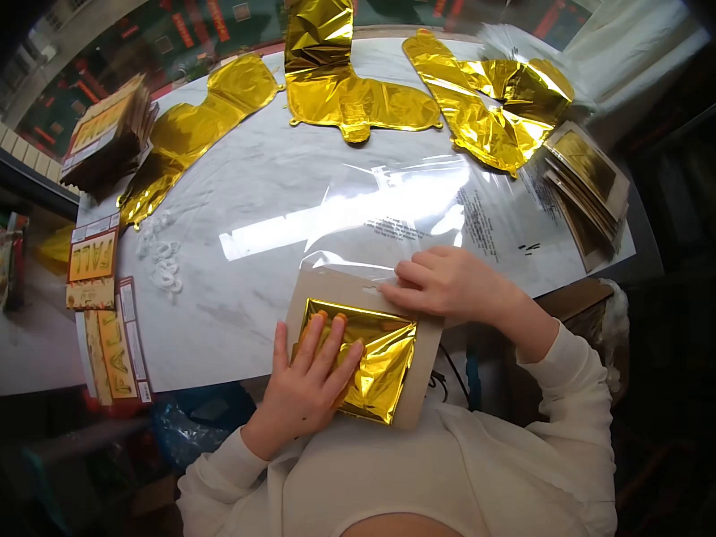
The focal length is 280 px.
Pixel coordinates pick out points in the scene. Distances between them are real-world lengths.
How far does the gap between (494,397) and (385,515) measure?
0.919m

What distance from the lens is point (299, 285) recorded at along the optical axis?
1.145ft

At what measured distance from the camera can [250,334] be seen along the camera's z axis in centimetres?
33.2

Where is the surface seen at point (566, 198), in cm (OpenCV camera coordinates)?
(36.7, -13.2, 37.7)

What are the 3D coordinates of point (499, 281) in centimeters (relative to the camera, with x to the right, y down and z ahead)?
(15.4, 1.3, 27.3)

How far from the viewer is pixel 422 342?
1.026 feet

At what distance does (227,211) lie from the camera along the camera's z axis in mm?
363

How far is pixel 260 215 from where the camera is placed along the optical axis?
0.366m

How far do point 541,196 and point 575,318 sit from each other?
569mm

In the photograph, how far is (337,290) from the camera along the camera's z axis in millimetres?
349

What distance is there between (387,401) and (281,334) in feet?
0.496

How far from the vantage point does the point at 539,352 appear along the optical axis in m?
0.263

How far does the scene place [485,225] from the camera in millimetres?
374

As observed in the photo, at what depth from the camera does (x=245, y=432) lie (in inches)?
11.13

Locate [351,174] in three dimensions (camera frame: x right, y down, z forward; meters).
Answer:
(-0.009, -0.135, 0.378)
